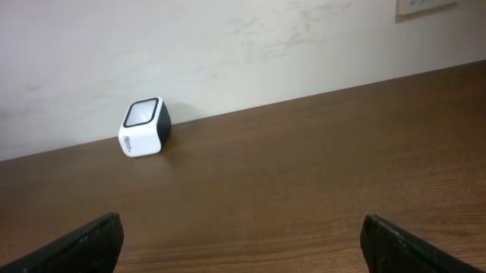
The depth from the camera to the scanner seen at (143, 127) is 516 mm.
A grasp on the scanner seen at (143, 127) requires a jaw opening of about 120 mm.
